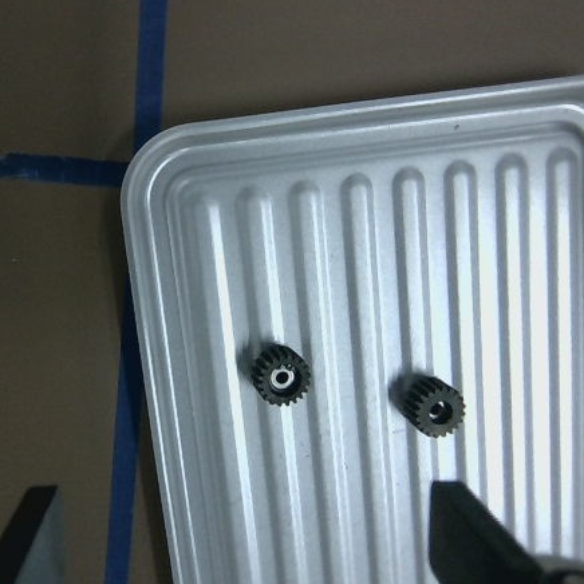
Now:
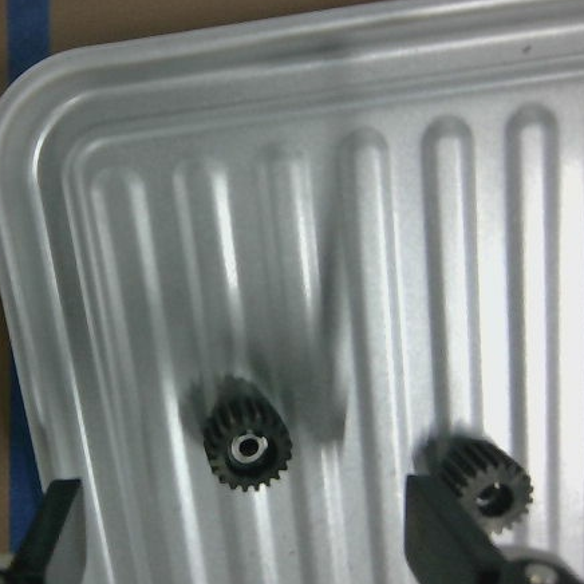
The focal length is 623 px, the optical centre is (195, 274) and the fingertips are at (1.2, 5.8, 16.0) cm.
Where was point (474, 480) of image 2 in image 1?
[427, 399]
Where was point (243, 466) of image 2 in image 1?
[278, 390]
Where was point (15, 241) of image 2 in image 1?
[137, 241]
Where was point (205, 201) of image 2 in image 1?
[257, 217]
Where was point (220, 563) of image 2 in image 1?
[258, 463]
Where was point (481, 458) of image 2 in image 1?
[432, 386]
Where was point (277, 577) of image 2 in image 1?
[297, 474]
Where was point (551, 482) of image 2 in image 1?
[479, 405]
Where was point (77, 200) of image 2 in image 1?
[174, 215]
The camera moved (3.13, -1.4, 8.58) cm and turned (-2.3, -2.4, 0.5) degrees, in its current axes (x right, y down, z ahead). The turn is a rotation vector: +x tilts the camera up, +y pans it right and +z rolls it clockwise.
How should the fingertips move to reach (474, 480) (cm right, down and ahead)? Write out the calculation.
Same point in image 1: (427, 399)
Lens distortion: small
Corrected for the turn = (427, 399) rotated by (2.3, 2.4, -0.5) degrees = (456, 373)
Disparity in y = 373 - 480 = -107 px
Pixels from centre = 373 - 274 = 99 px
Depth = (focal length × move down - pixels from centre × move ahead) / disparity = (623 × (-1.4) - 99 × 8.58) / (-107) = (-872.2 - 849.42) / (-107) = -1721.62 / (-107) = 16.1 cm
Right of the camera = (x - centre x) × depth / focal length = (474 - 195) × 16.1 / 623 = 7.2 cm
Down from the camera = (y - centre y) × depth / focal length = (480 - 274) × 16.1 / 623 = 5.3 cm
Offset = (right, down, depth) - fingertips = (7.2, 5.3, 16.1) - (1.2, 5.8, 16.0) = (6.0, -0.5, 0.1) cm
Would the fingertips close on that exact spot? no
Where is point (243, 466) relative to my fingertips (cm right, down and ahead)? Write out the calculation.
Same point in image 1: (278, 390)
Lens distortion: small
Corrected for the turn = (278, 390) rotated by (2.3, 2.4, -0.5) degrees = (305, 364)
Disparity in y = 364 - 466 = -102 px
Pixels from centre = 364 - 274 = 90 px
Depth = (focal length × move down - pixels from centre × move ahead) / disparity = (623 × (-1.4) - 90 × 8.58) / (-102) = (-872.2 - 772.2) / (-102) = -1644.4 / (-102) = 16.1 cm
Right of the camera = (x - centre x) × depth / focal length = (243 - 195) × 16.1 / 623 = 1.2 cm
Down from the camera = (y - centre y) × depth / focal length = (466 - 274) × 16.1 / 623 = 5.0 cm
Offset = (right, down, depth) - fingertips = (1.2, 5.0, 16.1) - (1.2, 5.8, 16.0) = (0.0, -0.8, 0.1) cm
Would the fingertips close on that exact spot? yes
